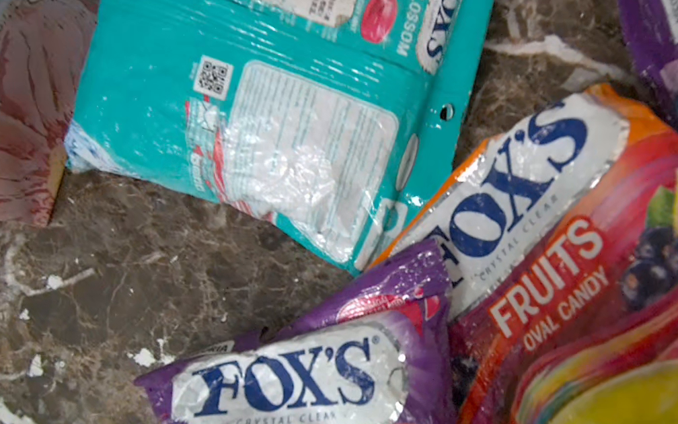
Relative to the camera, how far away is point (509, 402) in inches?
4.98

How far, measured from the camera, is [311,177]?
0.572 ft

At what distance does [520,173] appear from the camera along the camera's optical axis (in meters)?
0.13

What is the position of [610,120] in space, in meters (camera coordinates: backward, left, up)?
(-0.114, -0.074, 0.024)

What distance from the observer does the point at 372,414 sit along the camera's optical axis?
0.418ft

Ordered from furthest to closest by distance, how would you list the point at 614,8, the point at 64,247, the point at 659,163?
1. the point at 64,247
2. the point at 614,8
3. the point at 659,163

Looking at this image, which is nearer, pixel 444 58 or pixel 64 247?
pixel 444 58

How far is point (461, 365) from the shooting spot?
140 mm

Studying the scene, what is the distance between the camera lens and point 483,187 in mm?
143

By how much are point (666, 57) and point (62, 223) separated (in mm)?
271

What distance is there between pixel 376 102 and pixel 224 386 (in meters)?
0.10

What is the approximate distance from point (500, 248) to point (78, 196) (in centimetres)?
21.1

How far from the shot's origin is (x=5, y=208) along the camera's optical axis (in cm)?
23.4

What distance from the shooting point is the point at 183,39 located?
0.18 m

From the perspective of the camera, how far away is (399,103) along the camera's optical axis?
0.17 m

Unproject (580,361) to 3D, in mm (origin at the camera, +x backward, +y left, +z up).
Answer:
(-113, -67, -39)

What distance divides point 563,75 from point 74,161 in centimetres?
20.3

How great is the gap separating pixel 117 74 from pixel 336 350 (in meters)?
0.13

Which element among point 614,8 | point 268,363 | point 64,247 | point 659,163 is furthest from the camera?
point 64,247

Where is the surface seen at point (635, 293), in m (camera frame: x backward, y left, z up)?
(-0.105, -0.077, -0.020)

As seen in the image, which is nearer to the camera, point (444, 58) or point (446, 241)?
point (446, 241)

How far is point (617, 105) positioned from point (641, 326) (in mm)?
57

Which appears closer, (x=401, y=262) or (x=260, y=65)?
(x=401, y=262)
